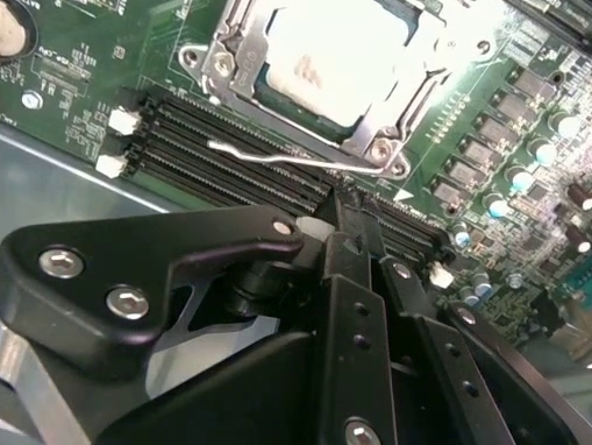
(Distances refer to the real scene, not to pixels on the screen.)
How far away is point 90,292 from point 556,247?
0.206 m

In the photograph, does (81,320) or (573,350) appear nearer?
(81,320)

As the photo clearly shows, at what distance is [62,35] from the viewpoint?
179 mm

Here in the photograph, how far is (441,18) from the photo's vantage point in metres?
0.161

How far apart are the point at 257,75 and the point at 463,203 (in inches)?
4.04

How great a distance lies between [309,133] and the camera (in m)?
0.188

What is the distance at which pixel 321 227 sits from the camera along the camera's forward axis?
13.2 centimetres

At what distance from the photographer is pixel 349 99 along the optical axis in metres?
0.175

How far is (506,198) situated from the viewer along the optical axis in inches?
7.78

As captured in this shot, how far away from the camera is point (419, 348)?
3.64 inches

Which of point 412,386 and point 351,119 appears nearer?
point 412,386

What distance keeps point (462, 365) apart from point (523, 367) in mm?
26

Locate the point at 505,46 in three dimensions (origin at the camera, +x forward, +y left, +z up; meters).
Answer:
(0.167, -0.077, 0.065)

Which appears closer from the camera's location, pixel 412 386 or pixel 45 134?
pixel 412 386

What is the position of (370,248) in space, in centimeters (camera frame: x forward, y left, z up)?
(12.9, -2.1, -0.7)

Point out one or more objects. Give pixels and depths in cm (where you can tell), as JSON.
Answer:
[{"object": "cpu cover", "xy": [236, 53], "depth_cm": 17.1}, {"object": "thin wire locking lever", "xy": [283, 160]}]

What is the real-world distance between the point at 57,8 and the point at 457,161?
0.162 metres

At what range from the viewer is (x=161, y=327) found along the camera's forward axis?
0.070m
